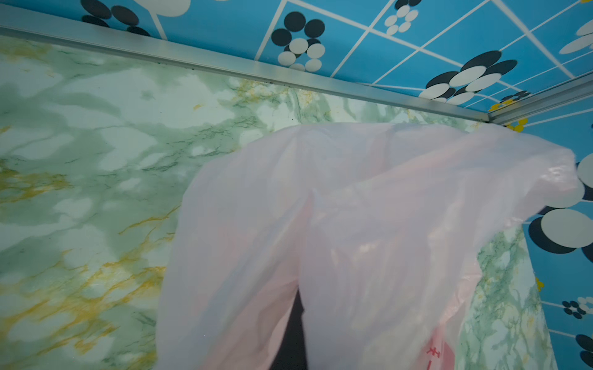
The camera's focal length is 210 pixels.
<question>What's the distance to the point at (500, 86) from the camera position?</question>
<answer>433 mm.</answer>
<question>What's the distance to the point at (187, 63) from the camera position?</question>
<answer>219 mm.</answer>
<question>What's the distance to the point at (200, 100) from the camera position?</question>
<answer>218 mm.</answer>
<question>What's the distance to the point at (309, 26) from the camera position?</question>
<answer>249 mm.</answer>
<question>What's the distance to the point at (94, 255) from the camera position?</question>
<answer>162 mm.</answer>
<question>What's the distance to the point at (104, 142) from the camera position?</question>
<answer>177 mm.</answer>
